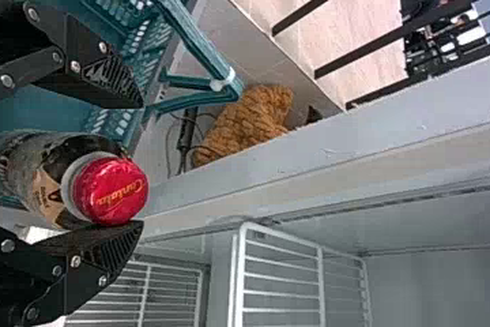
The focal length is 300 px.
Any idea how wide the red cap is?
0.034 m.
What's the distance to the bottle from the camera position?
0.144 m.
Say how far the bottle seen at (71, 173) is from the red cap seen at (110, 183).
0.019 m.
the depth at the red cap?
0.146 m.
